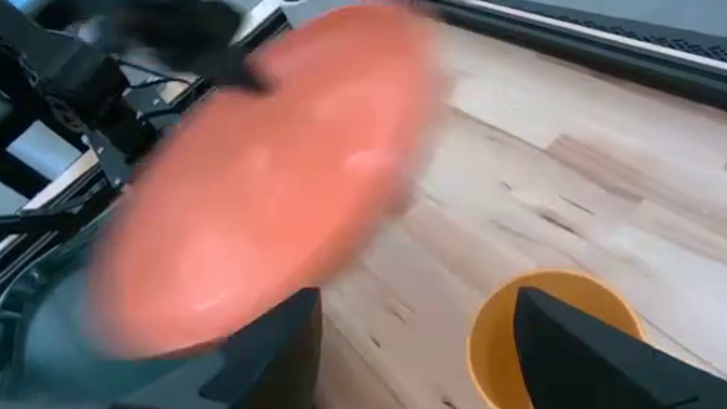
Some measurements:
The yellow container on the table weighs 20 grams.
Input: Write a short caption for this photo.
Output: A robot's wrist view of a wooden tabletop as a coral-coloured dish is moved past.
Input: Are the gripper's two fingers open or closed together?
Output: The gripper's fingers are open, with a wide gap between them.
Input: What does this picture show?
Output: A blurry orange-pink plate-like object is held up above a wooden surface, with a yellow cup-like container near the dark gripper fingers and a dark green bin at the left.
Input: what depth is point (x=300, y=365) at
Answer in centimeters.
Output: Roughly 8.7 centimeters from the viewpoint.
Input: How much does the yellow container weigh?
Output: The yellow container weighs 20 grams.
